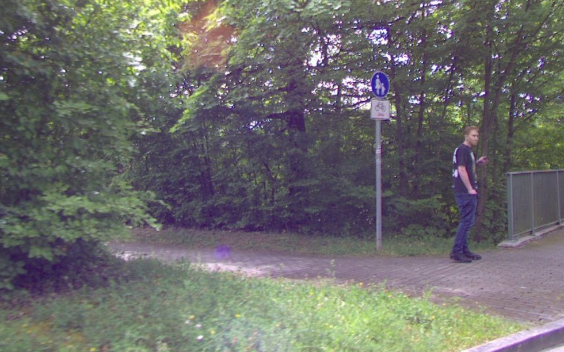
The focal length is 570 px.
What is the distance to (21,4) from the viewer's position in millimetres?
4353

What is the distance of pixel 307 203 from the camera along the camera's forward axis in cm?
1093

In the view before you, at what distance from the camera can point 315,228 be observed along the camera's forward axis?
11.5m

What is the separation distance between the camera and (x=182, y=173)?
12.7 meters

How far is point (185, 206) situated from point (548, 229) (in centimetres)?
712

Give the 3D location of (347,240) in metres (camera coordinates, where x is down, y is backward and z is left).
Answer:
(1.06, -10.18, -1.08)

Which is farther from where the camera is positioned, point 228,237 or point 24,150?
point 228,237

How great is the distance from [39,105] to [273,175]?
727 centimetres

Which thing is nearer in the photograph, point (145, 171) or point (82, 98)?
point (82, 98)

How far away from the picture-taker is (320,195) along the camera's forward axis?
10926 millimetres

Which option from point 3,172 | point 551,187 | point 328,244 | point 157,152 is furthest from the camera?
point 157,152

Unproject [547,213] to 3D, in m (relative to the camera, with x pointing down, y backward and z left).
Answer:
(0.65, -11.64, -4.89)

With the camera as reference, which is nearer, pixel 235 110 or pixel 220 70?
pixel 220 70

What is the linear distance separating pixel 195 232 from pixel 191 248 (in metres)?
1.68

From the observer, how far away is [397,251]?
9.14 m

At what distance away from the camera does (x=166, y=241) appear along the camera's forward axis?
11.6m

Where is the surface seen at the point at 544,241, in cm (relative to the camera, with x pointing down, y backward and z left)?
(99, -997, -414)

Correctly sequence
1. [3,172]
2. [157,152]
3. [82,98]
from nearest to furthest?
[3,172] → [82,98] → [157,152]

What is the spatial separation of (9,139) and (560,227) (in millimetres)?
10575

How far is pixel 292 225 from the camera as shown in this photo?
12249mm

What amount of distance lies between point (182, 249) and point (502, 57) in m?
6.76

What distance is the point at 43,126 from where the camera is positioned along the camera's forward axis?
525cm

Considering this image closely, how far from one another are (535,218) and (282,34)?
218 inches
